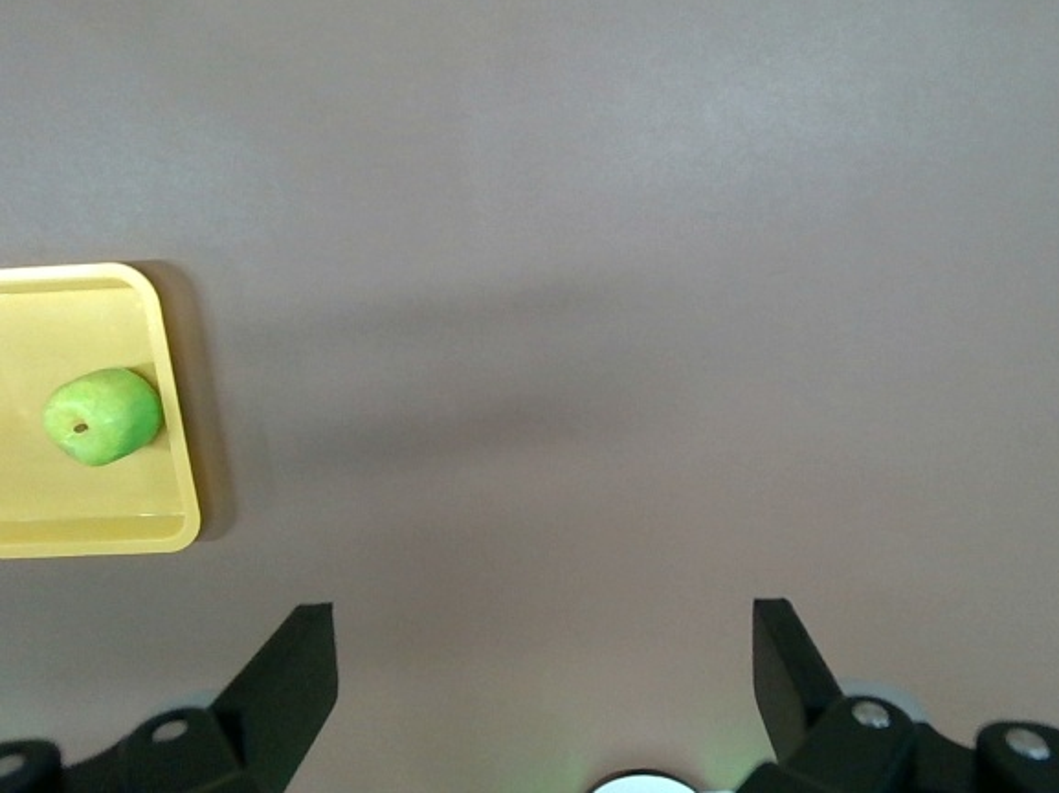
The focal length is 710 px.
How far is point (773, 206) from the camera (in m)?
0.58
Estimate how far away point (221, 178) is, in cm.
59.2
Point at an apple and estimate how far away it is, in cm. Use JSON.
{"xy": [103, 415], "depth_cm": 57.0}
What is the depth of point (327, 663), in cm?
14.8
